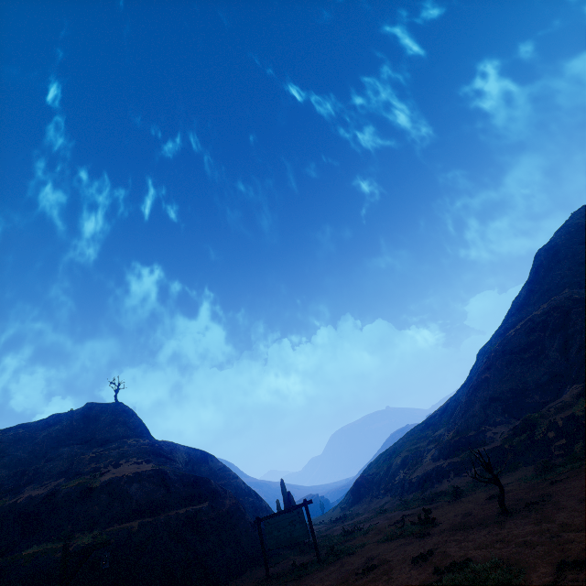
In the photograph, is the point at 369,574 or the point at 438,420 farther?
the point at 438,420

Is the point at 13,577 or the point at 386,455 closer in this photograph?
the point at 13,577

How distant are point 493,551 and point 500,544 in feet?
1.53

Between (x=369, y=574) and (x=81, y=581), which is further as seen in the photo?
(x=81, y=581)

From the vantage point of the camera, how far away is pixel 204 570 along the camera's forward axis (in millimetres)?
13922

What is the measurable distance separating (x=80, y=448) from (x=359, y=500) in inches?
1337

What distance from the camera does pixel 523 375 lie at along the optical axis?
25.7 metres

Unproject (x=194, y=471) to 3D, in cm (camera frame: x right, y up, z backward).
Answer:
(-1156, -2091, -3441)

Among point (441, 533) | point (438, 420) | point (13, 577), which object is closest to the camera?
point (441, 533)

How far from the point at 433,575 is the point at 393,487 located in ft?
102

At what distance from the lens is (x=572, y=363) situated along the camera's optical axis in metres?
21.8

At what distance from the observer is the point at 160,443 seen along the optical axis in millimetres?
32531

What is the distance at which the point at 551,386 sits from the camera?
76.3 ft

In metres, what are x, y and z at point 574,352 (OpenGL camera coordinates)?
(21.28, -4.46, -22.14)

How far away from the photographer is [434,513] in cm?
1451

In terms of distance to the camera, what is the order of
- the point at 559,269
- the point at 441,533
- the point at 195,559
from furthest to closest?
1. the point at 559,269
2. the point at 195,559
3. the point at 441,533

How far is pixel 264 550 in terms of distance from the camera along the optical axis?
13406 mm

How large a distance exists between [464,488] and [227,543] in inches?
594

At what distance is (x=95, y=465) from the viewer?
2402 centimetres

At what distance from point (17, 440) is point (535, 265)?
6792cm

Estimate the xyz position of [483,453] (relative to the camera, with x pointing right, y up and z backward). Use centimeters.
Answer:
(1357, -1142, -2083)

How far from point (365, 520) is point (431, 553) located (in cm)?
1647

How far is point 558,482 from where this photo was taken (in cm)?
1110
